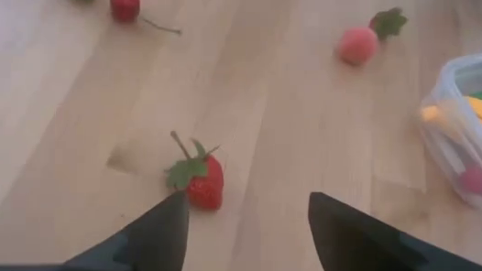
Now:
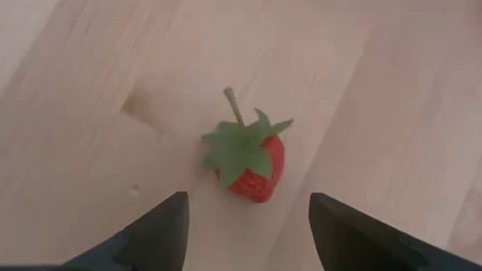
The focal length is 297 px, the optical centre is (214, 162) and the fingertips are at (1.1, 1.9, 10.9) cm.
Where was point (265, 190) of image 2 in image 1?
[215, 199]
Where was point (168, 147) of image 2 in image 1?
[141, 183]
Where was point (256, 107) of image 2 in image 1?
[192, 138]
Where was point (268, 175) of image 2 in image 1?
[211, 181]
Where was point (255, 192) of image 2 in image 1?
[206, 198]
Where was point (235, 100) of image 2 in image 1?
[178, 137]
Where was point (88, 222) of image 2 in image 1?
[89, 245]
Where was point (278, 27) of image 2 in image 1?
[204, 94]
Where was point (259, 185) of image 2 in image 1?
[208, 192]
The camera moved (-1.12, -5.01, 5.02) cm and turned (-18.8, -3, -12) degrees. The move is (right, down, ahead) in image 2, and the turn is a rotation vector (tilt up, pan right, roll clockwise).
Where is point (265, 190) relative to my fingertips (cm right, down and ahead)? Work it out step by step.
Match in image 1: (215, 199)
Lens distortion: small
With the camera's turn undone = (215, 199) rotated by (18.8, 3, 12) degrees = (233, 102)
Disparity in y = 102 − 190 = -88 px
Pixels from centre = 102 − 162 = -60 px
Depth = (focal length × move down − pixels from centre × move ahead) / disparity = (297 × (-5.01) − (-60) × 5.02) / (-88) = (-1487.97 − (-301.2)) / (-88) = -1186.77 / (-88) = 13.5 cm
Right of the camera = (x − centre x) × depth / focal length = (265 − 214) × 13.5 / 297 = 2.3 cm
Down from the camera = (y − centre y) × depth / focal length = (190 − 162) × 13.5 / 297 = 1.3 cm
From the fingertips = (right, down, depth) − fingertips = (2.3, 1.3, 13.5) − (1.1, 1.9, 10.9) = (1.2, -0.6, 2.6) cm
Between the fingers? no
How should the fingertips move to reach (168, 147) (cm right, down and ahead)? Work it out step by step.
Match in image 1: (141, 183)
Lens distortion: small
With the camera's turn undone = (141, 183) rotated by (18.8, 3, 12) degrees = (162, 70)
Disparity in y = 70 − 147 = -77 px
Pixels from centre = 70 − 162 = -92 px
Depth = (focal length × move down − pixels from centre × move ahead) / disparity = (297 × (-5.01) − (-92) × 5.02) / (-77) = (-1487.97 − (-461.84)) / (-77) = -1026.13 / (-77) = 13.3 cm
Right of the camera = (x − centre x) × depth / focal length = (168 − 214) × 13.3 / 297 = -2.1 cm
Down from the camera = (y − centre y) × depth / focal length = (147 − 162) × 13.3 / 297 = -0.7 cm
From the fingertips = (right, down, depth) − fingertips = (-2.1, -0.7, 13.3) − (1.1, 1.9, 10.9) = (-3.2, -2.6, 2.4) cm
Between the fingers? no
